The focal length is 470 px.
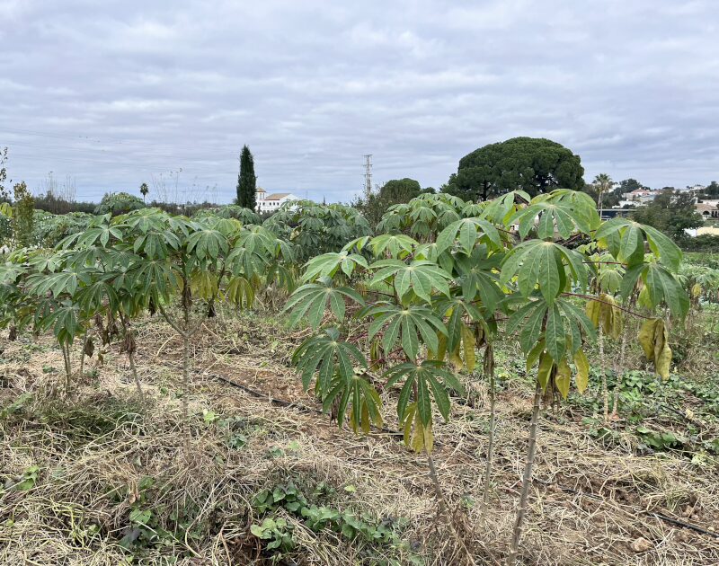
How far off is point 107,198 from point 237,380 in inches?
140

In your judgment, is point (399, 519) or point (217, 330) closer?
point (399, 519)

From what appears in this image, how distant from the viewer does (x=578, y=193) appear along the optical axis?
146cm

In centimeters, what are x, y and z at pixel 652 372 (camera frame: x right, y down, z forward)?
(281, 86, 450)

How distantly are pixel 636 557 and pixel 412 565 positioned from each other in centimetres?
104

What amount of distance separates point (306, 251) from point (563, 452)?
3.03 m

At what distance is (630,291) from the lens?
1.35m

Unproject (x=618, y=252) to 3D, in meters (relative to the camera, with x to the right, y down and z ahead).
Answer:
(0.75, -0.09, 1.36)

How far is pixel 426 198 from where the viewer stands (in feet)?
14.1

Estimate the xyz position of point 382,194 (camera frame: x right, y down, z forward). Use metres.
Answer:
(0.45, -1.76, 9.30)

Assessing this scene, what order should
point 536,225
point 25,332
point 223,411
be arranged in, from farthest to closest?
point 25,332 → point 223,411 → point 536,225

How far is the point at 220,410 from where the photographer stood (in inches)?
126

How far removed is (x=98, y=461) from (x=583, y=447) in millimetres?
2816

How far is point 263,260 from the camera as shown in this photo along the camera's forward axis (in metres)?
2.22

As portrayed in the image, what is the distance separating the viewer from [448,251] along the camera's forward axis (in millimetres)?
1528

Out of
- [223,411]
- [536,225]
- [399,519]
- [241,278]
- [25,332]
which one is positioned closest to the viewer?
[536,225]

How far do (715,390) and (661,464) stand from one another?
170 centimetres

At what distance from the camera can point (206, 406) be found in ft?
10.5

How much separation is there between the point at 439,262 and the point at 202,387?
9.18 ft

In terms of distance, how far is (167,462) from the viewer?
248cm

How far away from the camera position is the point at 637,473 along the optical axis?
8.78ft

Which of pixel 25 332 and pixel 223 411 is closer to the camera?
pixel 223 411

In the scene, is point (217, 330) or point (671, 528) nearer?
point (671, 528)
